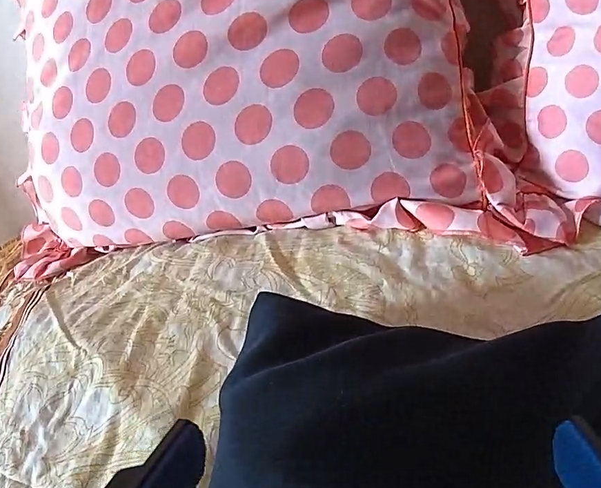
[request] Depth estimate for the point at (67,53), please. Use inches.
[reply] 12.3
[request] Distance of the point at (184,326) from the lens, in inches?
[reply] 10.6
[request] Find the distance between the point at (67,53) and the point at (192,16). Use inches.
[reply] 5.0
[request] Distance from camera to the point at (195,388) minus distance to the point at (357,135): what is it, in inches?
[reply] -3.0
